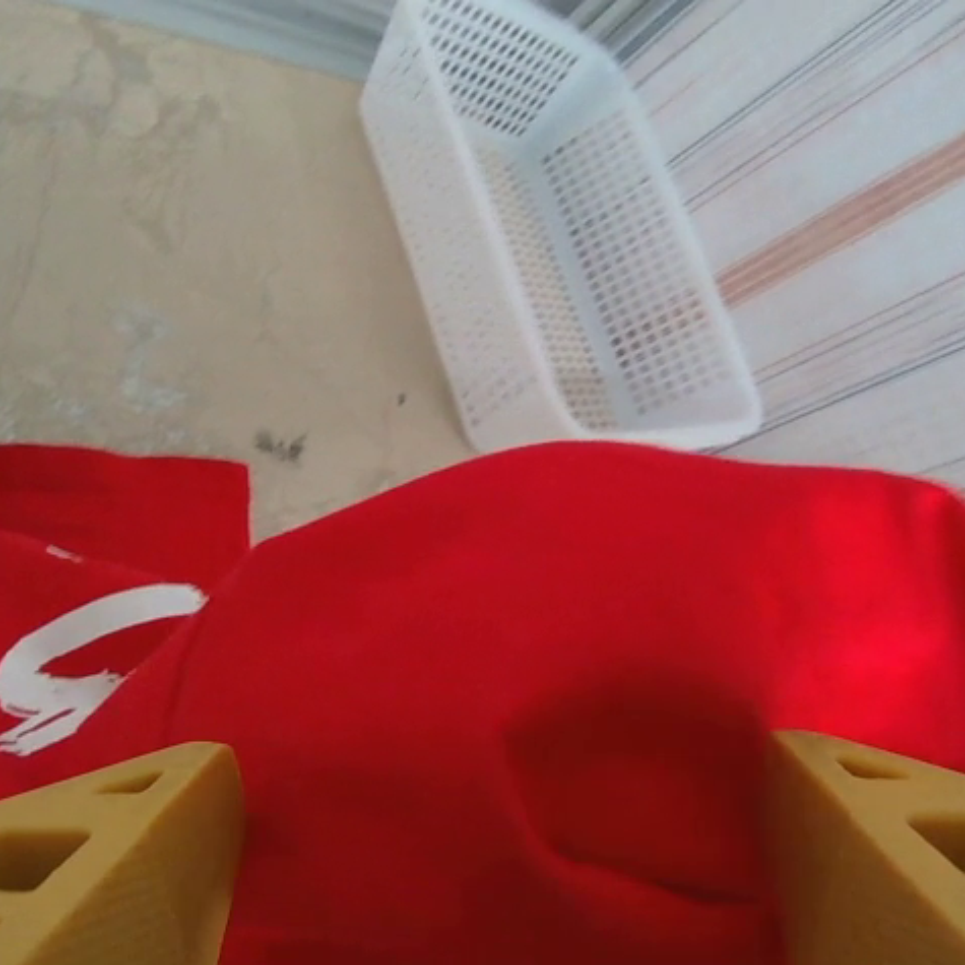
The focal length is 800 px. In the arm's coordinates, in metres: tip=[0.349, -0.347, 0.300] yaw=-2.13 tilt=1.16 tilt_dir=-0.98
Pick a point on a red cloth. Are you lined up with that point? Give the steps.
Red cloth: at (496, 689)
Where the gripper would land if lowered straight down: (492, 771)
Error right in the image ~ -0.005 m
Error up in the image ~ 0.008 m
Image right, in the arm's axes = (cos(yaw), sin(yaw)) = (cos(-2.13), sin(-2.13)) = (-0.531, -0.848)
Image up, in the arm's axes = (-sin(yaw), cos(yaw)) = (0.848, -0.531)
Move = error right * image right + error up * image up = -0.005 * (-0.531, -0.848) + 0.008 * (0.848, -0.531) = (0.009, 0.000) m
Goal = tip + move = (0.349, -0.347) + (0.009, 0.000) = (0.358, -0.347) m
Length of the move = sqrt(0.009**2 + 0.000**2) = 0.009 m
Lined up (within 0.02 m)? 0.009 < 0.02, so yes
